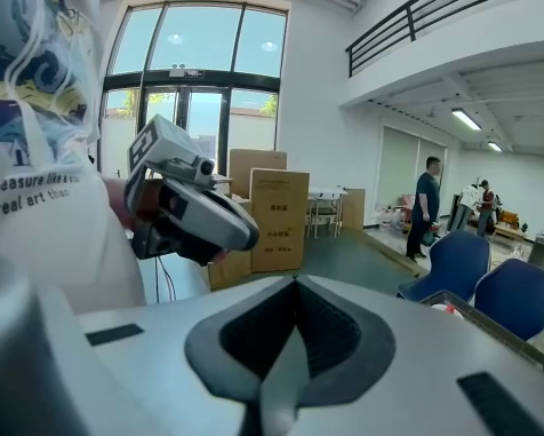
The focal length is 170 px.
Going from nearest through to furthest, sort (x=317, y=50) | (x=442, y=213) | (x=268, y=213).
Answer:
(x=268, y=213) → (x=317, y=50) → (x=442, y=213)

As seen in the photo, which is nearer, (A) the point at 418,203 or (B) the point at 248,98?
(A) the point at 418,203

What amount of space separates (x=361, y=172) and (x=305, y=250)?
2182 mm

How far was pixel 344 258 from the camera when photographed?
215.5 centimetres

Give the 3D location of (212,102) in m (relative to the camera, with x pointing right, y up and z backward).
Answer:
(-1.146, 2.014, -2.677)

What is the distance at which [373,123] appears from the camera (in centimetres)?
290.8

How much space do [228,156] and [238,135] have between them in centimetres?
41.9

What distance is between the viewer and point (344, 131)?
9.514 ft

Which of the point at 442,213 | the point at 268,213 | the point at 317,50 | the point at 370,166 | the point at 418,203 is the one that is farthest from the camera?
the point at 442,213

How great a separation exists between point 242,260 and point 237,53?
11.252ft

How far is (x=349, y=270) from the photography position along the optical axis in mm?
1873

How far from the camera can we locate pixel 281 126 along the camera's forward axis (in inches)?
109.14

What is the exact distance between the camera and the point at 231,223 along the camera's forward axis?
0.14 meters

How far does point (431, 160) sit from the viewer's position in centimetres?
173.3

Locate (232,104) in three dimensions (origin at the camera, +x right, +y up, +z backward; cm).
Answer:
(-77.2, 199.4, -272.9)

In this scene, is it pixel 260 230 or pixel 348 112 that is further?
pixel 348 112

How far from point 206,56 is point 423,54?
3344 mm

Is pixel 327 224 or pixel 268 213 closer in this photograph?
pixel 268 213

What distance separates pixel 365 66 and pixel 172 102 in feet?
11.49

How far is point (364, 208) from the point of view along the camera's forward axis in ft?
10.91

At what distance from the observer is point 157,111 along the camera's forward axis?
257.6cm

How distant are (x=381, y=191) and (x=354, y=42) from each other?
325.0cm

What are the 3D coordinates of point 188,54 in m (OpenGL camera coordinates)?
(-1.641, 2.796, -2.196)
